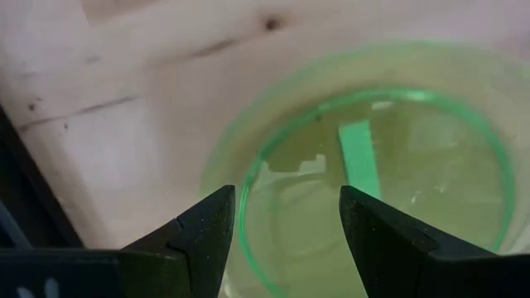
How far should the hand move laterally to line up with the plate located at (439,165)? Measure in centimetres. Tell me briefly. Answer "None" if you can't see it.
Close to 6.4 centimeters to the right.
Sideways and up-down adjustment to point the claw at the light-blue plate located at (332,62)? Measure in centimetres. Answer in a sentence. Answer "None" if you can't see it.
None
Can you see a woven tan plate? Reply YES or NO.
NO
